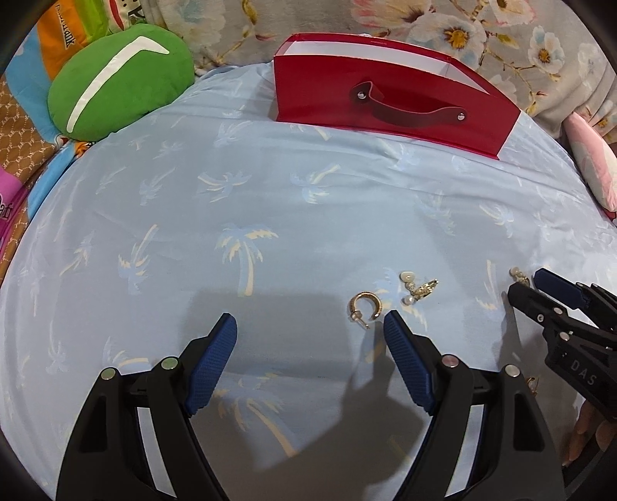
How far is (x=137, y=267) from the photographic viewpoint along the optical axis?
140 millimetres

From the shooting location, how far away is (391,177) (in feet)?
0.642

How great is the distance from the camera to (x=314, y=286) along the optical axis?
0.447 ft

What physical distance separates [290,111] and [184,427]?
290 mm

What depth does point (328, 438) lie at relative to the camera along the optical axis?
0.088 metres

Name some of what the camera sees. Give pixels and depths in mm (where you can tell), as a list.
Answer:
- blue sheet (270,192): 182 mm
- pearl earring (418,288): 134 mm
- gold hoop (364,306)

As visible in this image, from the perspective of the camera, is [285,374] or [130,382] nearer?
[130,382]

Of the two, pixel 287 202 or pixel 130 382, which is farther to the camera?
pixel 287 202

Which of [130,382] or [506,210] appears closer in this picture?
[130,382]

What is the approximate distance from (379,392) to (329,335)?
1.63 inches

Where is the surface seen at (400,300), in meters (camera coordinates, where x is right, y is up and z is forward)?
(0.054, -0.030, 0.131)

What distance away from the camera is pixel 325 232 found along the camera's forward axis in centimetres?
15.9

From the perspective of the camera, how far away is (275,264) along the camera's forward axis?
0.475 feet

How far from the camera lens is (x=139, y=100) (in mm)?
315

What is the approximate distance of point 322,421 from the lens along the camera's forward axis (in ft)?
0.305

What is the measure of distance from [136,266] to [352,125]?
26.6 cm

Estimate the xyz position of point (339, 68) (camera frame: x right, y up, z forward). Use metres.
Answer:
(0.032, 0.187, 0.190)

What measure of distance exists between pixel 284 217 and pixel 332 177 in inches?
2.36
